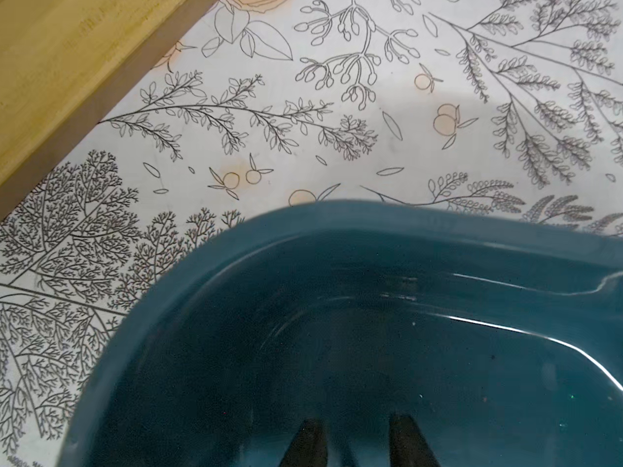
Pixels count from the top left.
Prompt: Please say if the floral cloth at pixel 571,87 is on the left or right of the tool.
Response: Right

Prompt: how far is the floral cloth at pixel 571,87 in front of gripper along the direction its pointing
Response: Approximately 3.3 inches

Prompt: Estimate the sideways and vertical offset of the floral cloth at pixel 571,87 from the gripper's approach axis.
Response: Right by 3.5 inches, up by 3.1 inches

